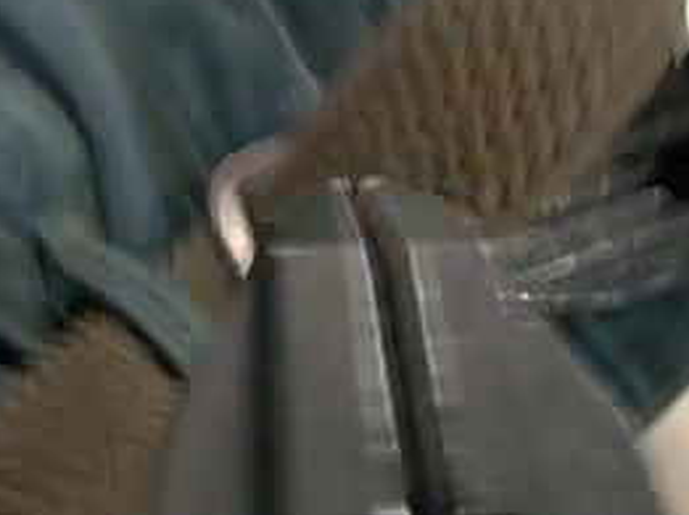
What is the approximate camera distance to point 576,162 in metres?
0.130

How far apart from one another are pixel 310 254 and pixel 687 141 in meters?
0.108

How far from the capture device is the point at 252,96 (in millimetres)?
188

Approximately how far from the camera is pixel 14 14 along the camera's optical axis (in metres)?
0.154

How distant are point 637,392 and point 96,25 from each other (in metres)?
0.132

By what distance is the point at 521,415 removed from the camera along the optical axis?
0.066m

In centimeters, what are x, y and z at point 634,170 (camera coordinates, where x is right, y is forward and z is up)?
(4.4, 16.4, 1.4)

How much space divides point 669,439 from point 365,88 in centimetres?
13.9

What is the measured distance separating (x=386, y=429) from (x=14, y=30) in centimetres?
11.2

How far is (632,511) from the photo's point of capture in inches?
2.51

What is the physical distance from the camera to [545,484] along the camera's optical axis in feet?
0.206

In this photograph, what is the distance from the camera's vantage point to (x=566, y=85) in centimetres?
12.8

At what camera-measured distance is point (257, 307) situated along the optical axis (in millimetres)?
73

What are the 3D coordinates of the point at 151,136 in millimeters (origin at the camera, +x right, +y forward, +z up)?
(-31, 166, 20)

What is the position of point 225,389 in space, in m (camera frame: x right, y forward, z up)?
(-0.008, 0.069, -0.008)

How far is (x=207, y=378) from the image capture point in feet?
0.228
